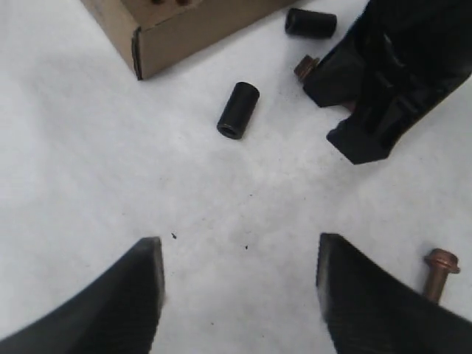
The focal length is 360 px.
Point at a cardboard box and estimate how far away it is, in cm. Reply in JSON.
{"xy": [153, 36], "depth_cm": 19.6}
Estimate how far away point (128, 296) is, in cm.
8.9
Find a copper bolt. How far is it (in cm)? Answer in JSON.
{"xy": [441, 261], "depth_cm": 21.2}
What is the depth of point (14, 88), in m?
0.214
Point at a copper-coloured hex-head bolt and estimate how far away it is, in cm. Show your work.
Position in the image: (308, 64)
Endpoints: (298, 76), (313, 58)
Size in pixels = √((313 - 298)² + (76 - 58)²) = 23 px
True size ≈ 1.4 cm
Distance from the camera = focal length · true size / size in pixels = 360 · 1.4 / 23 = 21.9 cm
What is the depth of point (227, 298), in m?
0.199
